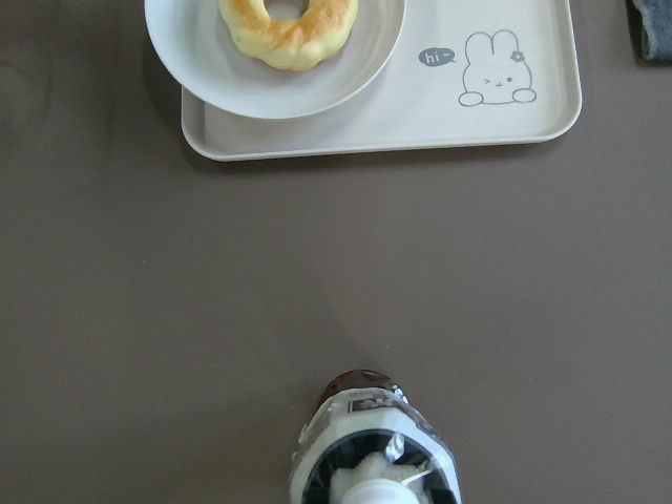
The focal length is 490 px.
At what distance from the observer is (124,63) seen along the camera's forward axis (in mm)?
406

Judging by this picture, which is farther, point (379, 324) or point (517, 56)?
point (517, 56)

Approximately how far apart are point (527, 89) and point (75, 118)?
36.7 cm

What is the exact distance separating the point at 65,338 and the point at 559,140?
16.08 inches

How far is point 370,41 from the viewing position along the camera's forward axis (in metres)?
0.388

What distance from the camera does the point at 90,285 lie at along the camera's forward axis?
1.235 feet

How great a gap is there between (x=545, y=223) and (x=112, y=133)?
0.349 m

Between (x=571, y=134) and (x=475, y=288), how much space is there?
0.142 meters

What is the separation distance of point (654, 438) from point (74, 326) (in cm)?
43.1

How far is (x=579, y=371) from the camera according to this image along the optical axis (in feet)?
1.137

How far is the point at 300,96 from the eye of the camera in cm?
38.2

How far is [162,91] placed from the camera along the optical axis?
0.399 m

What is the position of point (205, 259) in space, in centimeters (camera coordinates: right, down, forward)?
(-10.2, 0.7, 37.5)

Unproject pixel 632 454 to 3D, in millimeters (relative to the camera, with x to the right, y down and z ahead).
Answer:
(205, 142, 336)

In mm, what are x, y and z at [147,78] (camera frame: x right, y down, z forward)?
(-157, -143, 402)

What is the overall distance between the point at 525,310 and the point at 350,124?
0.636 feet

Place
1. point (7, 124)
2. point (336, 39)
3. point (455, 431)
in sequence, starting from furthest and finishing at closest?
point (7, 124) > point (336, 39) > point (455, 431)

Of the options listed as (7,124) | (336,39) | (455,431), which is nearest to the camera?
(455,431)

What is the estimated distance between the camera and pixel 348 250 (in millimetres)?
370

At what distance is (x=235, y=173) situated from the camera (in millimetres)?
384

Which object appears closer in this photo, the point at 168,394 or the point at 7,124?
the point at 168,394

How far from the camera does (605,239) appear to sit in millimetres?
360

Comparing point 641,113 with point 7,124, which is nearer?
point 641,113
